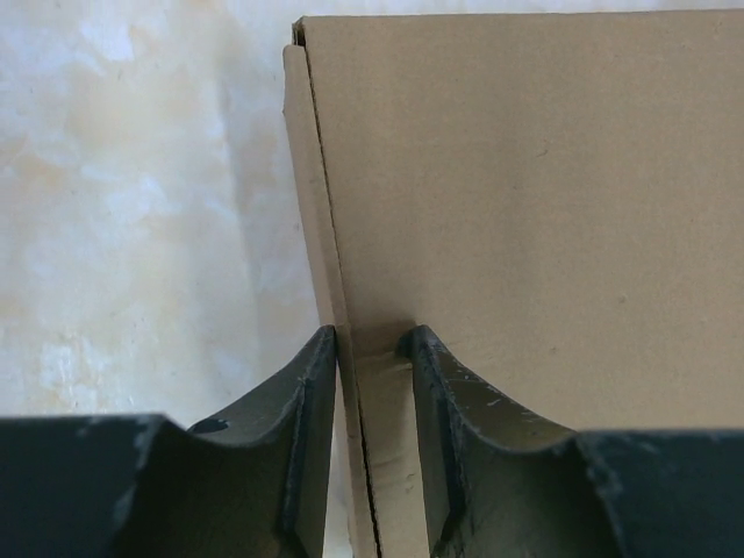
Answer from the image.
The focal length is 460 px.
Input: How far are the tips of the gripper jaws from the box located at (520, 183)?
[1] 596 mm [2] 295 mm [3] 72 mm [4] 146 mm
Output: [3]
